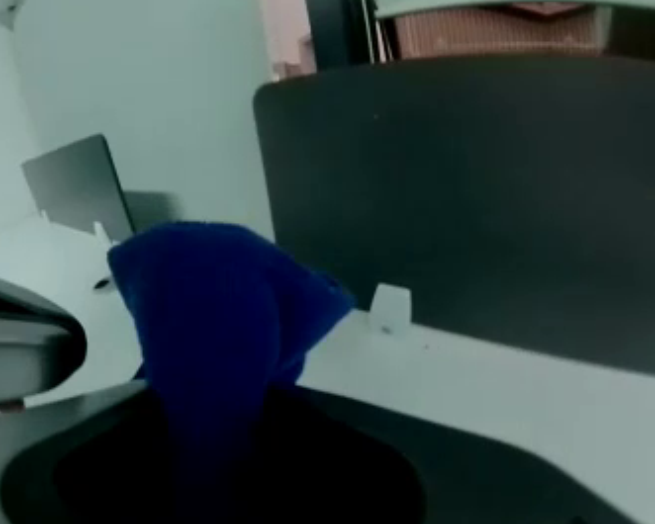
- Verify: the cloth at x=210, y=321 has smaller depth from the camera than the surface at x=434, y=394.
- yes
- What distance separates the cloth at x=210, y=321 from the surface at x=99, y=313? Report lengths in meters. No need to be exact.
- 0.41 meters
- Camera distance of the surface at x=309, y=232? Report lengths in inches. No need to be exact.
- 12 inches
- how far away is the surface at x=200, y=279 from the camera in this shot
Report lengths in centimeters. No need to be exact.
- 8 centimeters
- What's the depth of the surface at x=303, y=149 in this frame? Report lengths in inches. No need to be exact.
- 10 inches
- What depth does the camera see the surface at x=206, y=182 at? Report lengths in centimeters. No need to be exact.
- 57 centimeters
